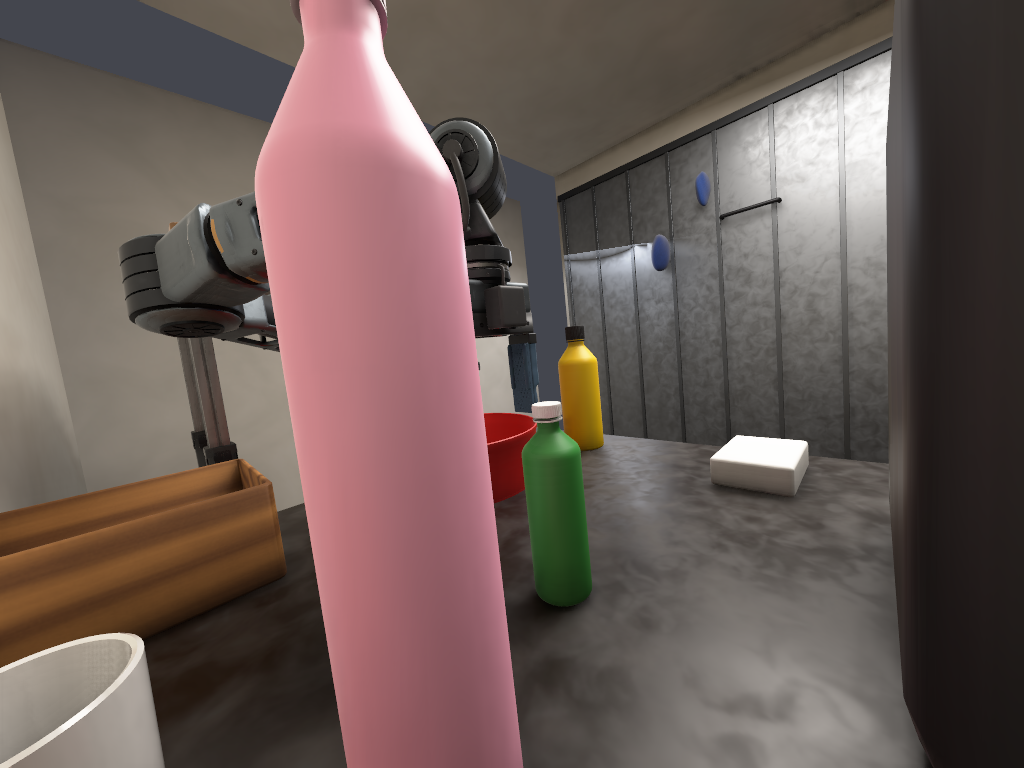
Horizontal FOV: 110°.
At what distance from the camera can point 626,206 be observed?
109.52 inches

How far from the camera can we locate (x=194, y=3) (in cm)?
145.6

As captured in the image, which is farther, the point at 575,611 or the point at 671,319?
the point at 671,319

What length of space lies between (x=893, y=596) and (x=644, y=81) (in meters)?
2.794

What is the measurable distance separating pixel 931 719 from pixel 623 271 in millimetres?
3006

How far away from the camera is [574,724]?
0.643ft

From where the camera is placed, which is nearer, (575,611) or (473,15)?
(575,611)

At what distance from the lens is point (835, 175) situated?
6.403ft

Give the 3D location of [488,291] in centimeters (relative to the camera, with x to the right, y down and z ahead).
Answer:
(-2.1, -8.1, 31.5)

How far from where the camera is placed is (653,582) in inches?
11.91

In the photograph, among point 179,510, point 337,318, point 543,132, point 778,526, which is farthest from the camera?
point 543,132

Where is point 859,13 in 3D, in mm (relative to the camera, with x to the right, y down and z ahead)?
(1775, -1893, 1839)

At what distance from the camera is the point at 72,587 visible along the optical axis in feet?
0.881

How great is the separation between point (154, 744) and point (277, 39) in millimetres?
2465

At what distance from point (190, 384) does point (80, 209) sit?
1.493 m

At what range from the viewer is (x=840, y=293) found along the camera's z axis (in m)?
2.001

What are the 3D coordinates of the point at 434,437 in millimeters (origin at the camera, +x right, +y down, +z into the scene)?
(-26, 18, 123)

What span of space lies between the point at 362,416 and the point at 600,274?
312.9 centimetres

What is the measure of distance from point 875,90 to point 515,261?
2.659m

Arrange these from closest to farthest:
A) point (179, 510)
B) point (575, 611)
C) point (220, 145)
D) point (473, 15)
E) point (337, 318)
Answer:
point (337, 318) → point (575, 611) → point (179, 510) → point (473, 15) → point (220, 145)

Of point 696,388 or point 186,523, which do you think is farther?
point 696,388

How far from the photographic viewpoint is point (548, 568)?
282 mm

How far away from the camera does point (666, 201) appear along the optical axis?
2.573 m
